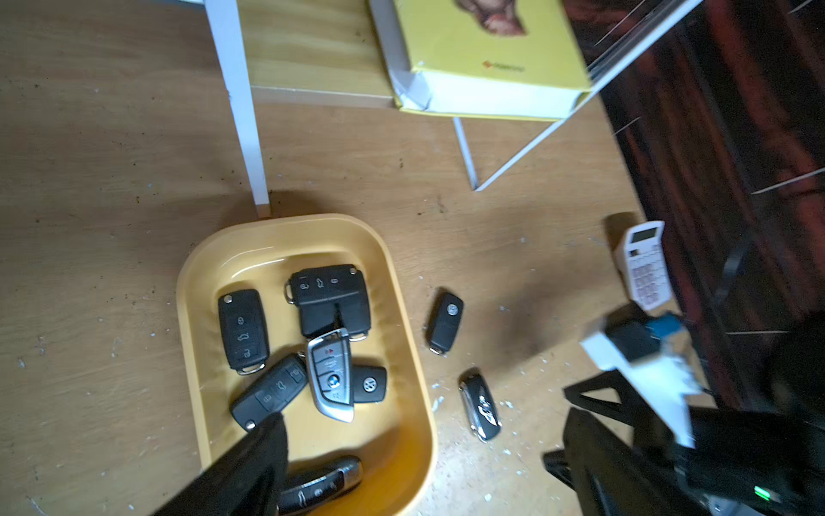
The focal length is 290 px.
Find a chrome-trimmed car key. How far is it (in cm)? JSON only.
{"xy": [328, 350], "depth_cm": 27.0}
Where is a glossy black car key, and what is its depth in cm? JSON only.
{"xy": [442, 330], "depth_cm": 34.1}
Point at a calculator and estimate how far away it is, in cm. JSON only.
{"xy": [640, 256], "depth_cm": 53.3}
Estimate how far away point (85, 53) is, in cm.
27.5
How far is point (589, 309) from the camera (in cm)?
47.8
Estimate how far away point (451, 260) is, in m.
0.387
